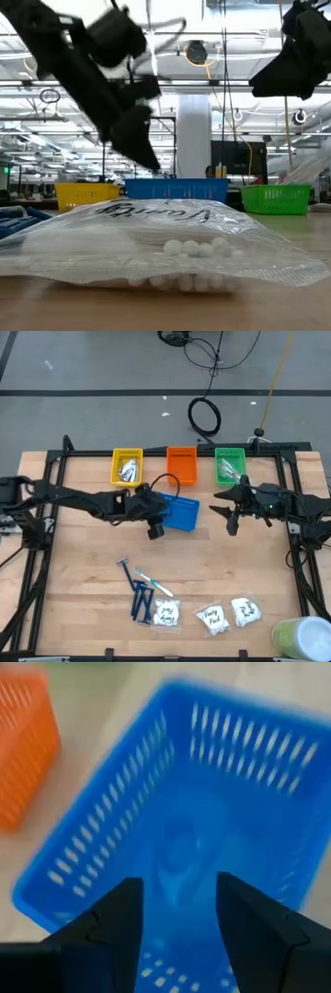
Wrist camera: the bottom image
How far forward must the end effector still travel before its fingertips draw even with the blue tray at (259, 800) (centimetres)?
9.5 cm
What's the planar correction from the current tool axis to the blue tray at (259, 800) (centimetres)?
right by 6.1 cm, up by 0.7 cm
